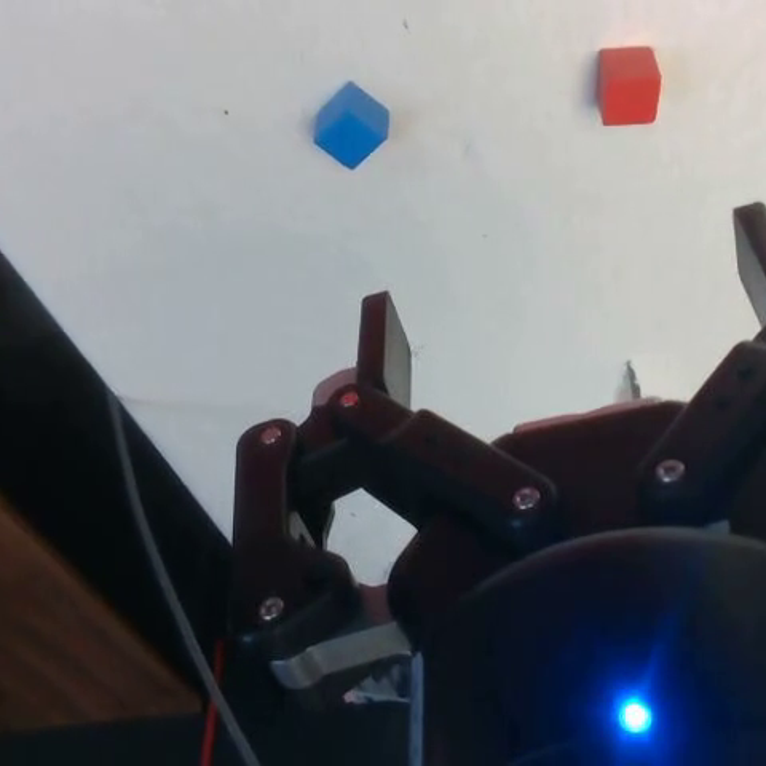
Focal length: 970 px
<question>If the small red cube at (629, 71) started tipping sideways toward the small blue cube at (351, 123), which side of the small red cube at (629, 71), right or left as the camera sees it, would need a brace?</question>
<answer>left</answer>
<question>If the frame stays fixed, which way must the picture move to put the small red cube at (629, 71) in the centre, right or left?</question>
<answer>left</answer>
